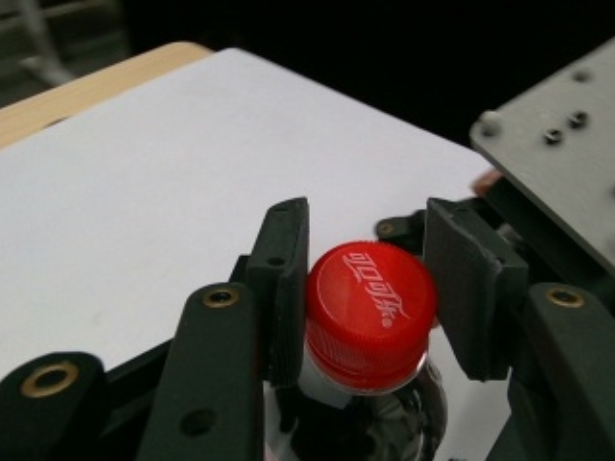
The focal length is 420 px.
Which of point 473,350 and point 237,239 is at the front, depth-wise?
Point 473,350.
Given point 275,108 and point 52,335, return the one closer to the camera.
Point 52,335.
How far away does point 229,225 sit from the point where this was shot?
37.5 cm.
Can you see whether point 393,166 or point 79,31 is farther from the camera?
Point 79,31.
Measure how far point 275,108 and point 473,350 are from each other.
46.1 cm.
